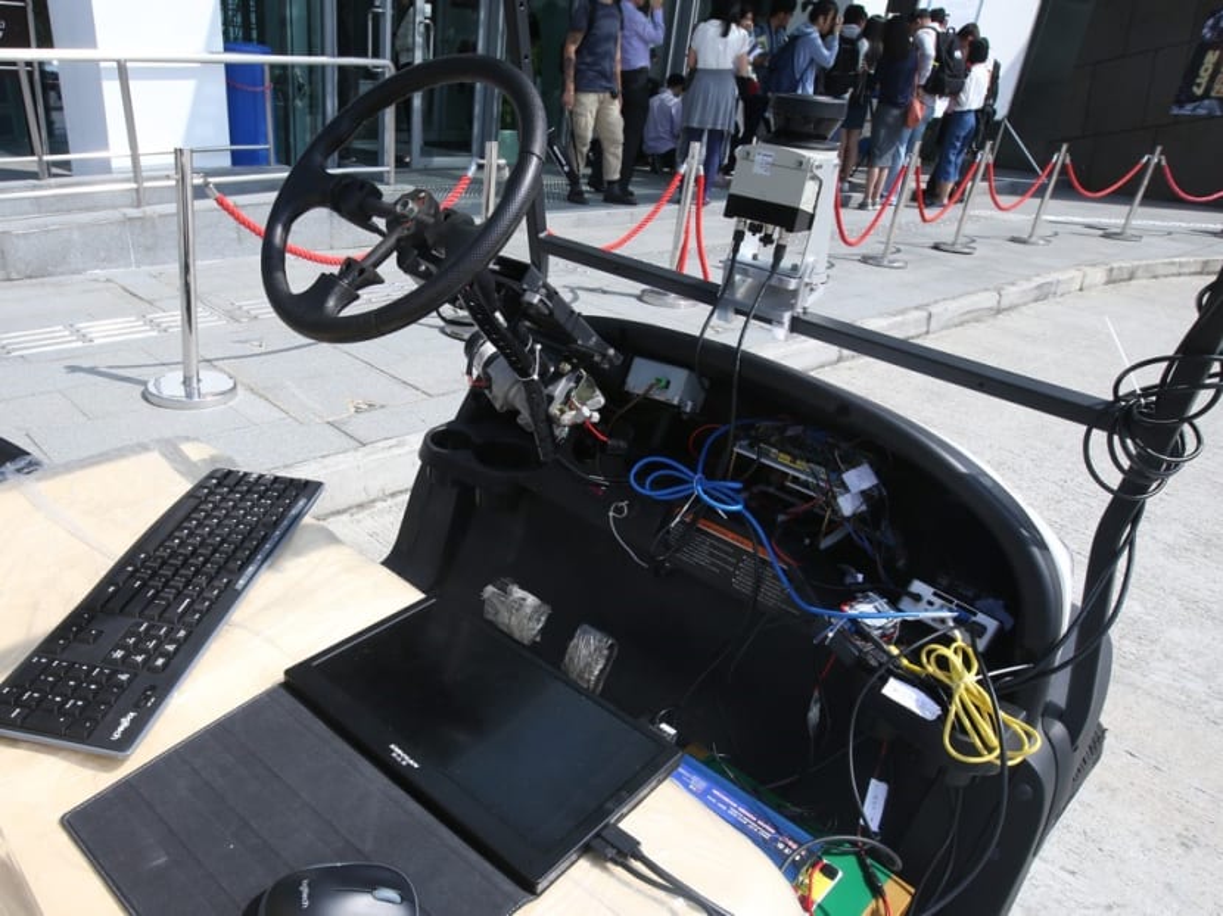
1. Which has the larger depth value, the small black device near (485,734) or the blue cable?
the blue cable
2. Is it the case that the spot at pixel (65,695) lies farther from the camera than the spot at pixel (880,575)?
nope
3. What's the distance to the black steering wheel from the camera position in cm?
104.9 cm
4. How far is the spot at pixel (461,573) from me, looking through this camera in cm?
139.5 cm
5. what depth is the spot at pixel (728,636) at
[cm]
123.0 cm
